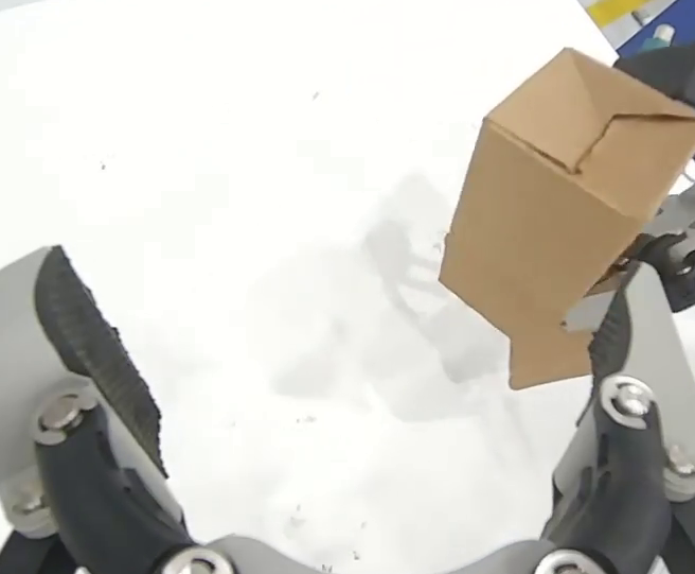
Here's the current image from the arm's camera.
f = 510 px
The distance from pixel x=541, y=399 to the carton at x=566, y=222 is 25.8 centimeters.
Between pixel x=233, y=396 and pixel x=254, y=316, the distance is 5.4 centimeters.
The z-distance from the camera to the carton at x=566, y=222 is 21.2 centimeters.
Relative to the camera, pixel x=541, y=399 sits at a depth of 42.7 centimeters.
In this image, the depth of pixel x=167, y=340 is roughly 33.1 centimeters.
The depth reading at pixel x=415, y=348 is 39.7 centimeters.
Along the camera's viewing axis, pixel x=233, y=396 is 33.7 centimeters out.
